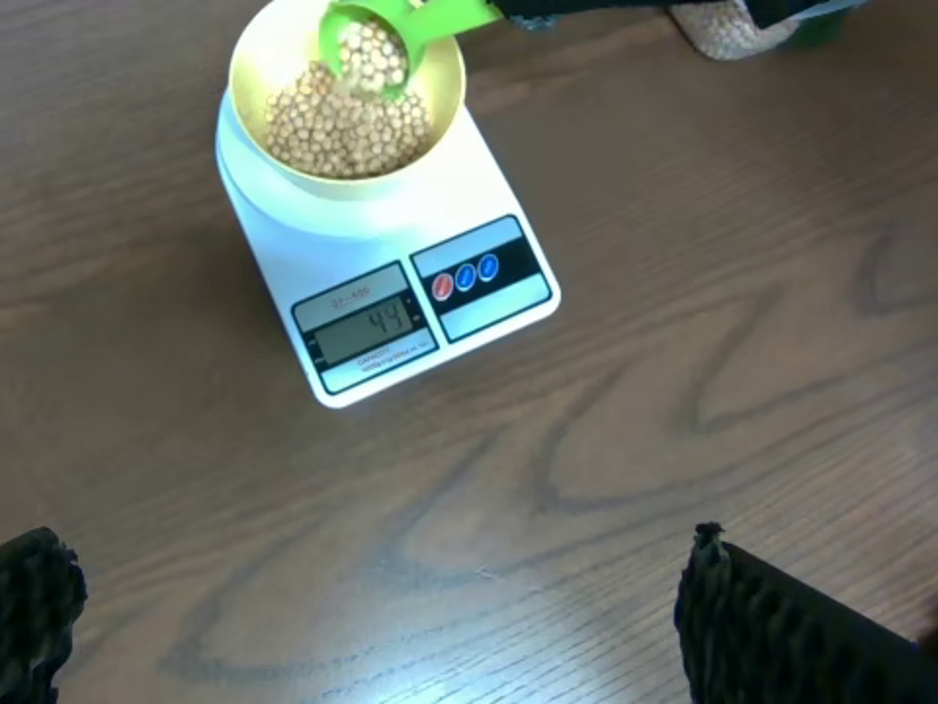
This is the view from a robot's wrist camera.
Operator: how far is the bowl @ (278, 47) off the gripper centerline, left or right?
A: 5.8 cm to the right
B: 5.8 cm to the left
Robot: B
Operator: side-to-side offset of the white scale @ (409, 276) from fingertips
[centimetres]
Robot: 1.3 cm to the right
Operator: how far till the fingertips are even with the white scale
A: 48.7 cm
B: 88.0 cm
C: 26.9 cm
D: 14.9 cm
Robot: C
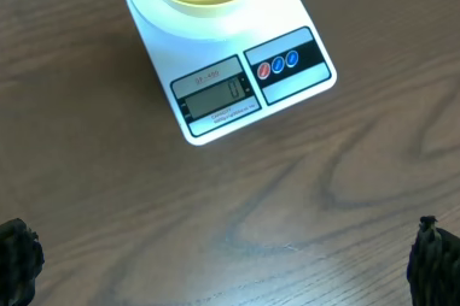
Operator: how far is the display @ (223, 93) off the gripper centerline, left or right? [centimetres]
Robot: 0.4 cm to the left
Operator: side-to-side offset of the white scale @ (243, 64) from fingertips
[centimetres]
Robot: 1.3 cm to the right
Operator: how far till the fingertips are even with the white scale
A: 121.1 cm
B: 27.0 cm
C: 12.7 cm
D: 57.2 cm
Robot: B
